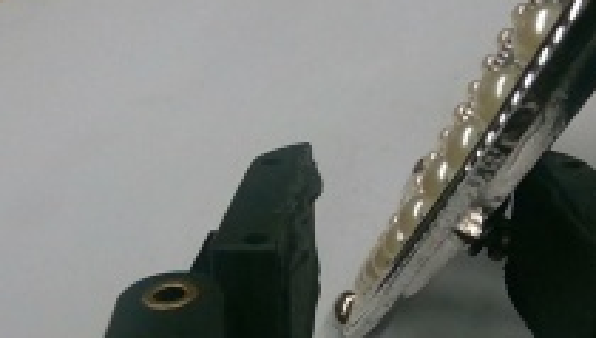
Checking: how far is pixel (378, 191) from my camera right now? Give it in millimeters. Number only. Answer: 205
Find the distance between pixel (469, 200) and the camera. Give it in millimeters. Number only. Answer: 90
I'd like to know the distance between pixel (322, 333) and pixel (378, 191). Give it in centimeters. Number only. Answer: 5.6
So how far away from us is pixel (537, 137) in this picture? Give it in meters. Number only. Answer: 0.079
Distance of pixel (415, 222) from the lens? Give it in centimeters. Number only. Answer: 9.9
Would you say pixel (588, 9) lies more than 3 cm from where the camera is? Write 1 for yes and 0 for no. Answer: 1
